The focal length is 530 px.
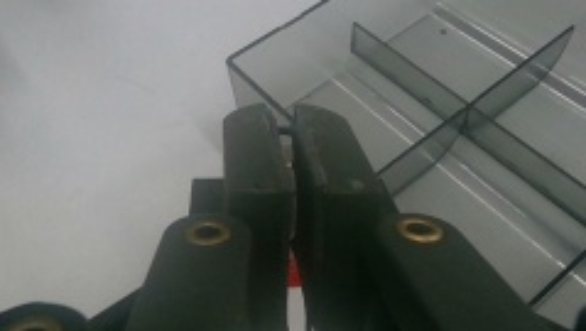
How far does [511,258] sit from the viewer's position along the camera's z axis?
0.619 feet

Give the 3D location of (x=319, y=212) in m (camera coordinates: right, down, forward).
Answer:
(0.004, 0.007, 0.080)

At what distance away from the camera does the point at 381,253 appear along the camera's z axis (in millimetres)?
72

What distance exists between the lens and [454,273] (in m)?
0.066

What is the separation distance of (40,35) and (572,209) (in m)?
0.254

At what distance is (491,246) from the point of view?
192mm

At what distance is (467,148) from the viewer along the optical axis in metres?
0.208

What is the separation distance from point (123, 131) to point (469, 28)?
0.163m

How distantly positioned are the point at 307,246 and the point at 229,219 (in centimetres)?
1.5

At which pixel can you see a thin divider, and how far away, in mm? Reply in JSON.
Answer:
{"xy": [471, 111], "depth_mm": 196}

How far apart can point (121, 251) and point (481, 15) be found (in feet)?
0.616

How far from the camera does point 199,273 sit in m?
0.065

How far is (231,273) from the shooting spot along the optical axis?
2.60 inches

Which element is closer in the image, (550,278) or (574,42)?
(550,278)

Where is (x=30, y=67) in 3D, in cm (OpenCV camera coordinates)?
(-13.2, -4.9, 25.5)

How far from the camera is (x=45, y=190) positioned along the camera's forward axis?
0.704ft

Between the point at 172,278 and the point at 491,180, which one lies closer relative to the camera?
the point at 172,278

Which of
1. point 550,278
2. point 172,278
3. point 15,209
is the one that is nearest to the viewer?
point 172,278
